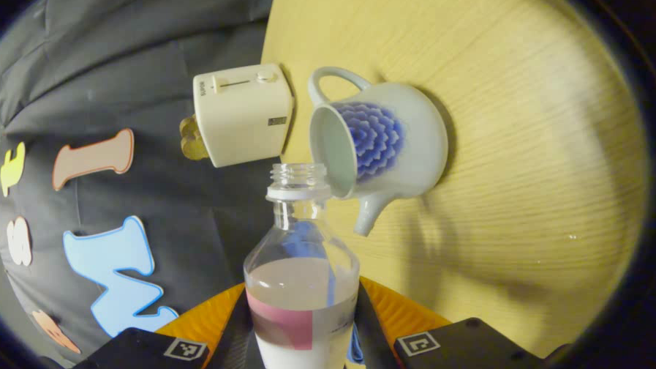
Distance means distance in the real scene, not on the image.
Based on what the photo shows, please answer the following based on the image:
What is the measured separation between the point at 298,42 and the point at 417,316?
35.5 centimetres

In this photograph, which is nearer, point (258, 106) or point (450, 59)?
point (450, 59)

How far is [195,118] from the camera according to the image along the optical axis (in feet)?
1.17

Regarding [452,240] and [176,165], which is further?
[176,165]

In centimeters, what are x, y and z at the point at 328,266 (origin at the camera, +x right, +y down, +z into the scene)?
(0.1, 4.2, 10.0)

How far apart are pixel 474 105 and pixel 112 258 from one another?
27.18 inches

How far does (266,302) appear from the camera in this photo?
95 millimetres

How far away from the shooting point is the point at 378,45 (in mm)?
153

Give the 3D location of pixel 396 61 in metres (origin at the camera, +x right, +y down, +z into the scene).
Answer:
(0.054, -0.102, 0.147)

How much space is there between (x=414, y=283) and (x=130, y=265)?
0.57m

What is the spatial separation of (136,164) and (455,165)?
25.09 inches

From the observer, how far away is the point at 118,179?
0.41m

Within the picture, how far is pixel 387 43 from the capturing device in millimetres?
144

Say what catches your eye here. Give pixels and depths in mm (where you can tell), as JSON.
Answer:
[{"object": "blue cloth", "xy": [353, 351]}, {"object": "white teapot", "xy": [393, 140], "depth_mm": 118}, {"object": "clear water bottle", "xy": [300, 323]}, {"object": "wooden table", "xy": [485, 60]}]

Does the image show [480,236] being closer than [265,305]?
No

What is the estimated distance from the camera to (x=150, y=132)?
472 millimetres

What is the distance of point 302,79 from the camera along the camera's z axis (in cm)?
30.4

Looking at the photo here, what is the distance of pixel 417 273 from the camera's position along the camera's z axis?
0.20 meters
